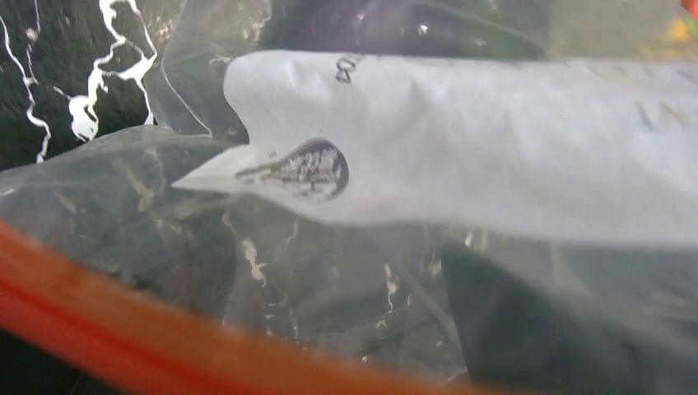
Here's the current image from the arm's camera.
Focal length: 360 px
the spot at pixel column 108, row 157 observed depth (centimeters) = 17.2
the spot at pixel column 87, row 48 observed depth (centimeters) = 16.1
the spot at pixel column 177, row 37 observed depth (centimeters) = 17.4
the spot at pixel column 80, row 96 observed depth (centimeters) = 16.5
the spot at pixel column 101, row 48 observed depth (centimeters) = 16.3
